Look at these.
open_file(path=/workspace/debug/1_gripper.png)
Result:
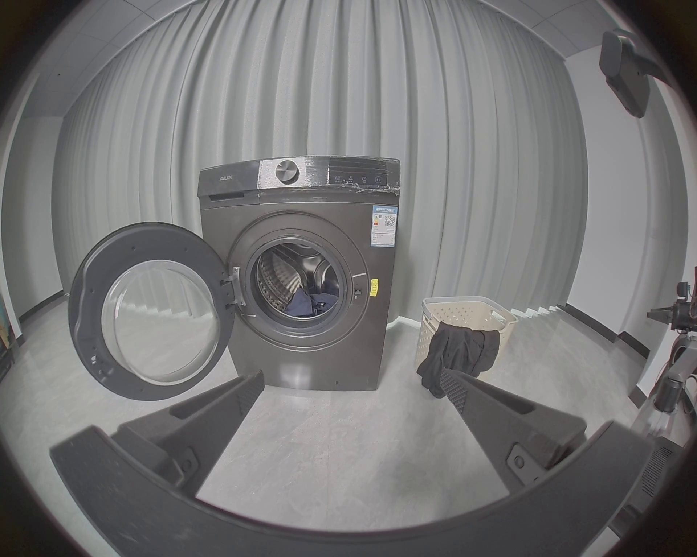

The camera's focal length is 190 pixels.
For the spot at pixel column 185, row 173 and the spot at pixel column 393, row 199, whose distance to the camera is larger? The spot at pixel column 185, row 173 is farther.
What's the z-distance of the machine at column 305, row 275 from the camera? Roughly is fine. Maybe 852mm.
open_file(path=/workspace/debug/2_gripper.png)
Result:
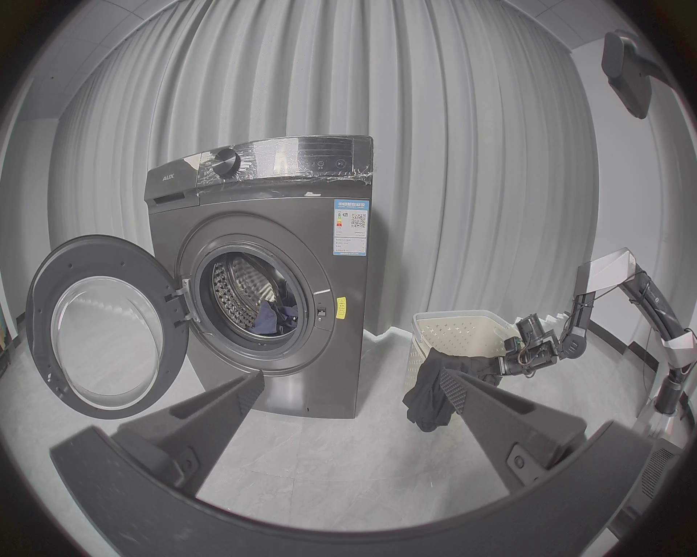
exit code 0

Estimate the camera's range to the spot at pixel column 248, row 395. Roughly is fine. Its depth is about 81mm.
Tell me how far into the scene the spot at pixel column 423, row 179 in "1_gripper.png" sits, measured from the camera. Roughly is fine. I'd say 984mm.
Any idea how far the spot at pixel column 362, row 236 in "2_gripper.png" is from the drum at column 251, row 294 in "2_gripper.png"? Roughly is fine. Close to 539mm.
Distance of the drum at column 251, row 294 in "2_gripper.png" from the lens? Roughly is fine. Approximately 691mm.
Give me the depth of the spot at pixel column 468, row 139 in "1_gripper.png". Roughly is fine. It's roughly 841mm from the lens.
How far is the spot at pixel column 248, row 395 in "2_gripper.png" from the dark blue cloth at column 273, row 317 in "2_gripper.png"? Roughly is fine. I get 539mm.
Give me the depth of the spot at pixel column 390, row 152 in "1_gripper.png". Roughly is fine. The camera is 913mm from the spot at pixel column 390, row 152 in "1_gripper.png".
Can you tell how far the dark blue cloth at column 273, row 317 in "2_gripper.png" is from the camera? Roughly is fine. The dark blue cloth at column 273, row 317 in "2_gripper.png" sits about 581mm away.
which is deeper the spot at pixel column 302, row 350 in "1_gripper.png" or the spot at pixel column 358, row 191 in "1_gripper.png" The spot at pixel column 302, row 350 in "1_gripper.png" is further away.
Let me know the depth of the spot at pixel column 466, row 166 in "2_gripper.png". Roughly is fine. It's about 787mm away.
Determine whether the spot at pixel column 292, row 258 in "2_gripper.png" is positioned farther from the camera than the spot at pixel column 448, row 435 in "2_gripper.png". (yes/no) No
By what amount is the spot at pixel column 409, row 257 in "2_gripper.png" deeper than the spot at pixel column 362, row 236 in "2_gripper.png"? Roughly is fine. The spot at pixel column 409, row 257 in "2_gripper.png" is 625mm farther back.
